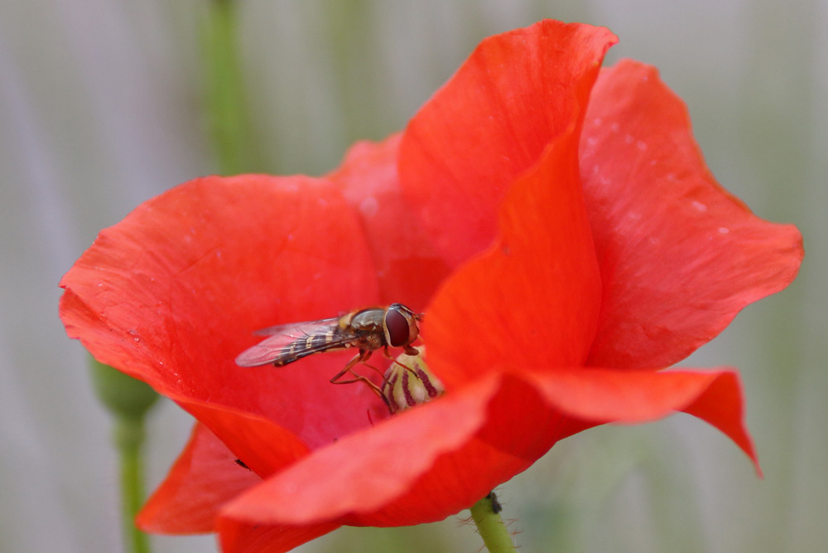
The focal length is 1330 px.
Q1. What's the depth of the hoverfly in this frame? (in millimetres) Answer in a sentence.
A1. From the look of it, the hoverfly is 74 millimetres from the camera.

Q2. i need the depth for pixel (210, 448)
(in millimetres) Answer in a sentence.
A2. The camera depth at pixel (210, 448) is 73 millimetres.

Q3. From where this photo was taken, how far away is the poppy seed capsule located at (410, 382)? (in millimetres) Answer in a sentence.
A3. From where the picture was taken, the poppy seed capsule located at (410, 382) is about 75 millimetres away.

Q4. Estimate how far from the lens the red petal located at (227, 294) is. (in millimetres) Answer in a sentence.
A4. The distance between the camera and the red petal located at (227, 294) comes out to 74 millimetres.

Q5. distance between the poppy seed capsule located at (410, 382) and the red petal located at (227, 294)? (in millimetres) Answer in a sentence.
A5. The poppy seed capsule located at (410, 382) and the red petal located at (227, 294) sit about 11 millimetres from each other.

Q6. What depth would a depth sensor at the camera report for pixel (366, 446)? (in millimetres) Answer in a sentence.
A6. The z-distance from the camera to pixel (366, 446) is 54 millimetres.

Q7. From where this photo was taken, how far away is pixel (567, 266)? (in millimetres) Answer in a sentence.
A7. The distance between the lens and pixel (567, 266) is 62 millimetres.

